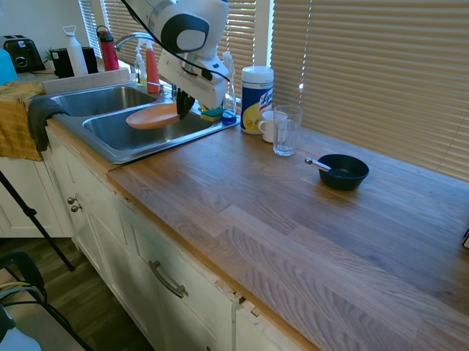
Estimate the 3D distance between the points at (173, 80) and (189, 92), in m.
0.057
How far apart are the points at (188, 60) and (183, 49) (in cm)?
8.6
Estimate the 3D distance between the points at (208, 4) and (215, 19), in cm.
3.4
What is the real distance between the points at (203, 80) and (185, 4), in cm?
18.0
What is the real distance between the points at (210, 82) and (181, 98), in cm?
13.1
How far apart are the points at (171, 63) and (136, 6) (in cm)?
17.3
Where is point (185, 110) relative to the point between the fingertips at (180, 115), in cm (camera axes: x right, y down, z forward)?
2.0, -0.9, -2.7
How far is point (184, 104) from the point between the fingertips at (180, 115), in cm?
5.5
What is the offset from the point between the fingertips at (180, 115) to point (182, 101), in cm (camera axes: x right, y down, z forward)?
1.3, -3.1, -4.6
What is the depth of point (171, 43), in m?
0.581
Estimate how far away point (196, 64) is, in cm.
68.4
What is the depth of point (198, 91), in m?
0.747
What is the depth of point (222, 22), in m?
0.636
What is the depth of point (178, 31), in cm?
56.4
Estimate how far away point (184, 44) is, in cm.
59.2
